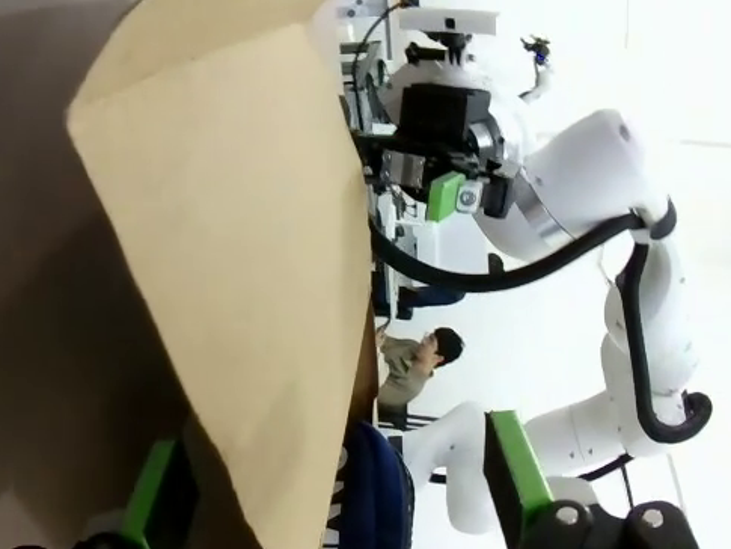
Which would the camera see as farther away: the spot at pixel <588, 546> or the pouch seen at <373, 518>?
the pouch seen at <373, 518>
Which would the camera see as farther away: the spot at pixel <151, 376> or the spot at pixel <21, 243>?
the spot at pixel <151, 376>
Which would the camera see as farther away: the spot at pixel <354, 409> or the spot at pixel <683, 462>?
the spot at pixel <683, 462>
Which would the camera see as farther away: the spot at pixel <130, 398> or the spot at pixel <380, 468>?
the spot at pixel <380, 468>
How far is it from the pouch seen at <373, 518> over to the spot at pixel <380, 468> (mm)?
roughly 37mm
